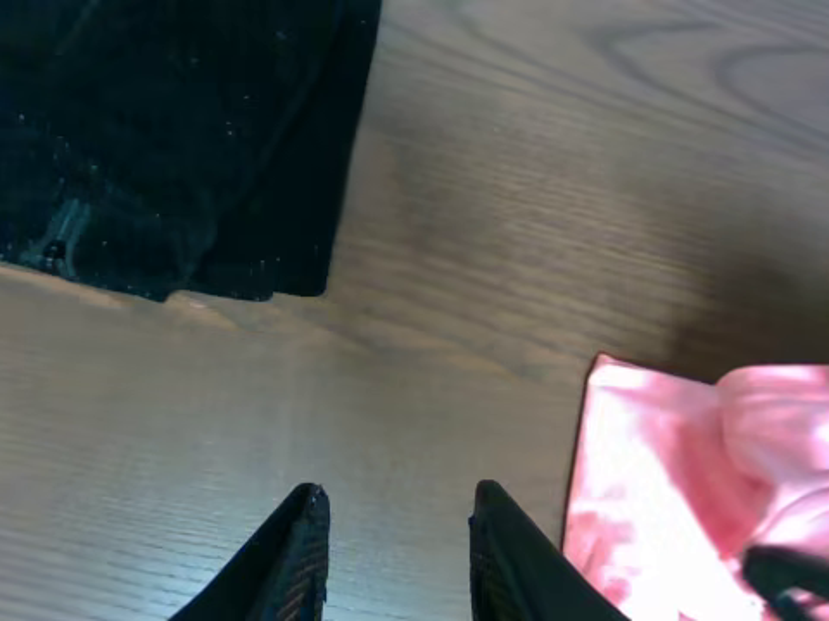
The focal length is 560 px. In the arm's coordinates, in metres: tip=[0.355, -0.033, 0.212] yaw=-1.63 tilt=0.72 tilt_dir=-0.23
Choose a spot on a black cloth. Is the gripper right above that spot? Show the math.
Black cloth: pixel (101, 140)
Spot straight below the gripper: (325, 469)
Gap right in the picture ≈ -0.122 m
Gap up in the picture ≈ 0.163 m
Picture right, in the arm's axes = (cos(yaw), sin(yaw)) = (cos(-1.63), sin(-1.63)) = (-0.059, -0.998)
Picture up, in the arm's axes = (-sin(yaw), cos(yaw)) = (0.998, -0.059)
Move = gap right × picture right + gap up × picture up = -0.122 × (-0.059, -0.998) + 0.163 × (0.998, -0.059) = (0.170, 0.112) m
Target = tip + move = (0.355, -0.033) + (0.170, 0.112) = (0.525, 0.079) m
Length of the move = √(0.170² + 0.112²) = 0.204 m
Lined up (within 0.02 m)? 0.204 ≥ 0.02, so no
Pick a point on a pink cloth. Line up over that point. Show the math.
Pink cloth: pixel (776, 457)
Spot straight below the gripper: (325, 469)
Gap right in the picture ≈ 0.179 m
Gap up in the picture ≈ 0.008 m
Picture right, in the arm's axes = (cos(yaw), sin(yaw)) = (cos(-1.63), sin(-1.63)) = (-0.059, -0.998)
Picture up, in the arm's axes = (-sin(yaw), cos(yaw)) = (0.998, -0.059)
Move = gap right × picture right + gap up × picture up = 0.179 × (-0.059, -0.998) + 0.008 × (0.998, -0.059) = (-0.003, -0.179) m
Target = tip + move = (0.355, -0.033) + (-0.003, -0.179) = (0.352, -0.212) m
Length of the move = √((-0.003)² + (-0.179)²) = 0.179 m
Lined up before the move (within 0.02 m)? 0.179 ≥ 0.02, so no
